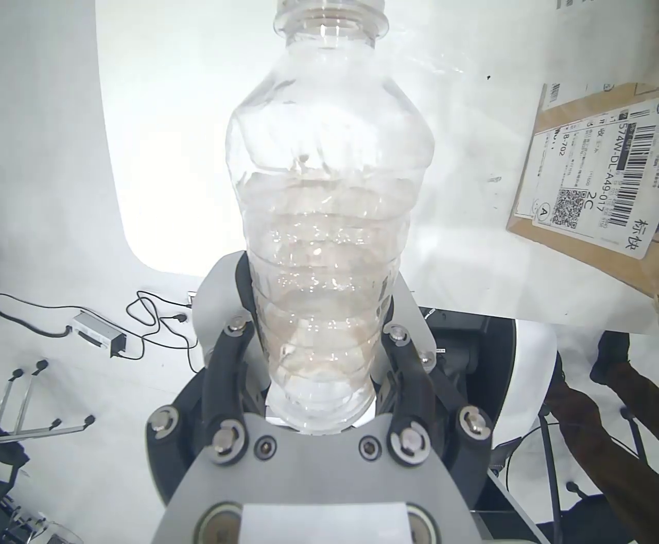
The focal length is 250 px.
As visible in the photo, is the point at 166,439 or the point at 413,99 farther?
the point at 413,99

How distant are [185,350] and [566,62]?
1464 millimetres

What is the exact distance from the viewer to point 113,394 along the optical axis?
1416mm

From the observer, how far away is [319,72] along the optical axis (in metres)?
0.066

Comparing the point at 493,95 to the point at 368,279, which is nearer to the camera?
the point at 368,279

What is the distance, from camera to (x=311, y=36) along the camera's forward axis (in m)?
0.068

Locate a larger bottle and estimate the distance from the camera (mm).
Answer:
[330,170], 69 mm

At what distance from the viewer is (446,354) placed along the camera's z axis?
0.717 meters

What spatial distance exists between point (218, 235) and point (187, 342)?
1093 mm

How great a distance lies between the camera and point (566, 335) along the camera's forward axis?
941mm

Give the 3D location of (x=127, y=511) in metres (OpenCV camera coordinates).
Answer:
(-1.650, 2.026, 1.864)

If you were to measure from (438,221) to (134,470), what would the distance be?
8.341ft

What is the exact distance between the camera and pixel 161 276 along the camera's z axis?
1077 mm

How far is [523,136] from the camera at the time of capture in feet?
0.713

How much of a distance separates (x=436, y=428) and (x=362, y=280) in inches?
1.88

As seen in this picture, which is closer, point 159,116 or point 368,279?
point 368,279

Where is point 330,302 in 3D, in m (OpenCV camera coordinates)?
(0.004, 0.010, 0.086)

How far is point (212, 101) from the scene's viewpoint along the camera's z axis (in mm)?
245
